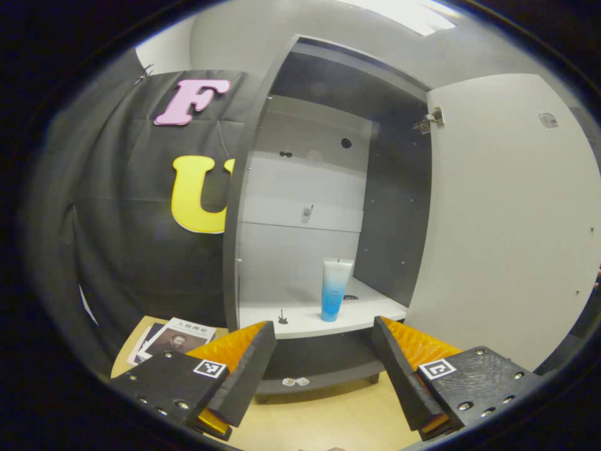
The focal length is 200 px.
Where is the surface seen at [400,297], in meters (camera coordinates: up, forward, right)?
(-0.226, 0.463, 0.269)

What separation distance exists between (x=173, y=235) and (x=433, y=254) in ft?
2.99

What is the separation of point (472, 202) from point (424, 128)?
28.1cm

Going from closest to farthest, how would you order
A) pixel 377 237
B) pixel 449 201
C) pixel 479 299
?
pixel 479 299
pixel 449 201
pixel 377 237

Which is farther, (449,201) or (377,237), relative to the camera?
(377,237)

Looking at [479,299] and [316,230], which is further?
[316,230]

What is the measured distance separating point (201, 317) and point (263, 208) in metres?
0.66

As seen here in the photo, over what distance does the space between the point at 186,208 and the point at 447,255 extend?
35.77 inches

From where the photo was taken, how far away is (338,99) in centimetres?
54.4

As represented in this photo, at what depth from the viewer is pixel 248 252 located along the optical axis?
1.961 feet

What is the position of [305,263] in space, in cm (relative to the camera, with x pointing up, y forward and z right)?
(-14.3, 65.5, 1.6)

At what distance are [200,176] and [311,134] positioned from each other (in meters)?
0.51

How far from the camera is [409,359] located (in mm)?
75

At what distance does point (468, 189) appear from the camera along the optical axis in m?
0.29

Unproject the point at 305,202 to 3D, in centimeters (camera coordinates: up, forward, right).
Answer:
(8.4, 64.5, 1.4)

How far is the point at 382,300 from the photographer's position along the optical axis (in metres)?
0.50

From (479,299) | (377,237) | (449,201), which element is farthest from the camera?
(377,237)

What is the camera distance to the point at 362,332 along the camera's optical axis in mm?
655

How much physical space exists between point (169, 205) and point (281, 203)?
0.52 m

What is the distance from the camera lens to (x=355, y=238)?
27.89 inches

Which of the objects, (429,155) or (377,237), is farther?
(377,237)

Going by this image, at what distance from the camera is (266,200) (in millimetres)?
608

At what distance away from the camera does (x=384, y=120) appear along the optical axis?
1.950 ft
